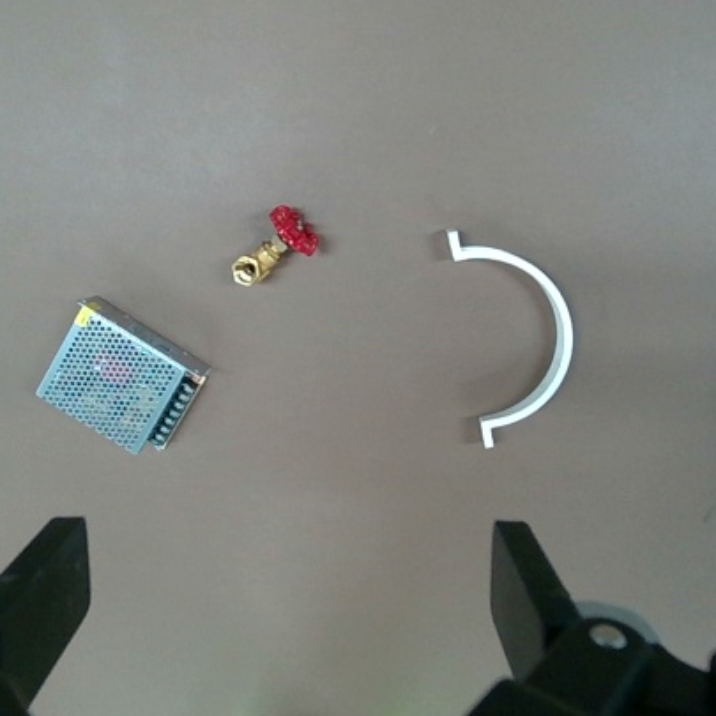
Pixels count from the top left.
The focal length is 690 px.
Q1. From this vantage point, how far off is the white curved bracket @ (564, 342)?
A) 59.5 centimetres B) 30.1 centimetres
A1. A) 59.5 centimetres

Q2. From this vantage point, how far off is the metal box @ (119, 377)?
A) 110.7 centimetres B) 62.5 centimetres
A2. B) 62.5 centimetres

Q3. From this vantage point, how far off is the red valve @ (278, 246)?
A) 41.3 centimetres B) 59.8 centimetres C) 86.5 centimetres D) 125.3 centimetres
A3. B) 59.8 centimetres

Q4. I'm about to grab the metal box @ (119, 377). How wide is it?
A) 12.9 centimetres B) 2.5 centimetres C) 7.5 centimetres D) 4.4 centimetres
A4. A) 12.9 centimetres

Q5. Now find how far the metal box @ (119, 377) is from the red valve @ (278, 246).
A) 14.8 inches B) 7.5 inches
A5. B) 7.5 inches

